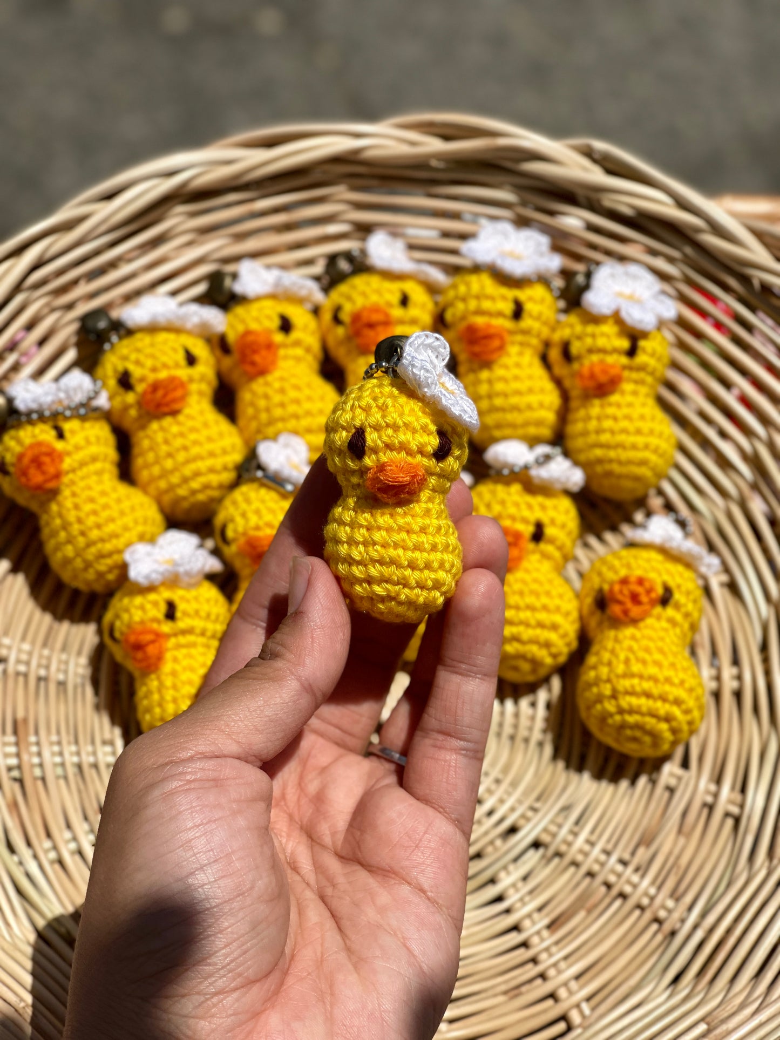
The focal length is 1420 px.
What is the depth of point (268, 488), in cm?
40.0
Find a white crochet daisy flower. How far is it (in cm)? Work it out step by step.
Location: (174, 315)
Edge pixels: (123, 311), (225, 320)
Size in pixels = sqrt((225 - 123)**2 + (320 - 311)**2) = 102 px
True size ~ 3.0 cm
Depth = focal length * true size / size in pixels = 1420 * 3.0 / 102 = 41.8 cm
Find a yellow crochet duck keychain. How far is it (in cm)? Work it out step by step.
Location: (397, 480)
Edge pixels: (387, 619), (410, 336)
Size in pixels = sqrt((410 - 387)**2 + (619 - 336)**2) = 284 px
True size ~ 6.5 cm
Depth = focal length * true size / size in pixels = 1420 * 6.5 / 284 = 32.5 cm
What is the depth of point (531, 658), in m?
0.403
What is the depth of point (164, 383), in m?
0.406
